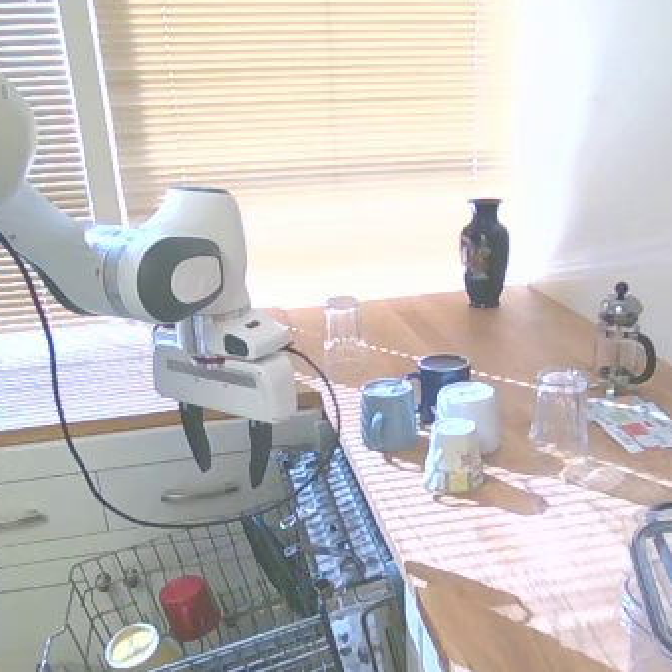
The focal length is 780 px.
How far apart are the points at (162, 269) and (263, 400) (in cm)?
19.4
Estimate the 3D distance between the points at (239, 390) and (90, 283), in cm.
20.1
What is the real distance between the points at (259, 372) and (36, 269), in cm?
25.0
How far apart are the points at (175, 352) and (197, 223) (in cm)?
18.4
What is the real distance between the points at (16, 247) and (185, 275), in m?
0.162
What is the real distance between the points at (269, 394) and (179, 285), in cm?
16.1
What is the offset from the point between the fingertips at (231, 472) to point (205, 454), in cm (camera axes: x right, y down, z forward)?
-3.5, -2.2, 1.3
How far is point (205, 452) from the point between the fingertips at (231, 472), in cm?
4.4
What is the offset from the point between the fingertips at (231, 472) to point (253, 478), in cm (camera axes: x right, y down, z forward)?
3.2, 0.5, -3.5
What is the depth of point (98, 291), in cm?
78.0
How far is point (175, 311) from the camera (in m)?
0.774
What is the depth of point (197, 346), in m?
0.867
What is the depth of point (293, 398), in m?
0.885
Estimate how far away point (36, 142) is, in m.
0.607
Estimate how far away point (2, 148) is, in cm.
57.8
